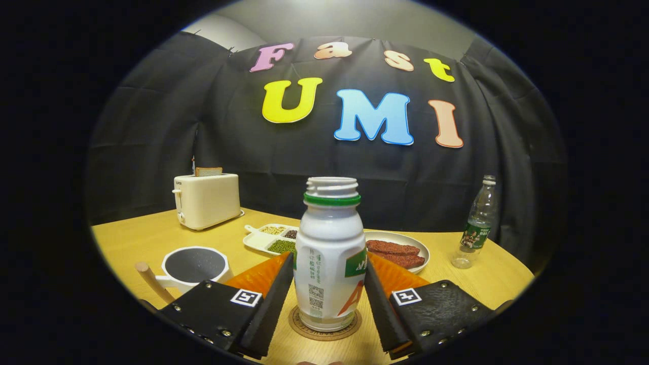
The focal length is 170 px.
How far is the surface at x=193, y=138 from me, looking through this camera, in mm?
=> 758 mm
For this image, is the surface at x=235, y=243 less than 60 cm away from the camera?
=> yes
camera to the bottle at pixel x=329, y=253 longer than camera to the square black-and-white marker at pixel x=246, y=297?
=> yes
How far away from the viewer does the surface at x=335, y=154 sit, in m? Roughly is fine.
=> 0.66 m
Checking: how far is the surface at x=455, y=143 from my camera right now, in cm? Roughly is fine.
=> 56 cm
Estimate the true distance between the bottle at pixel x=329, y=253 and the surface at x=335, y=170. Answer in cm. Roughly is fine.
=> 59 cm
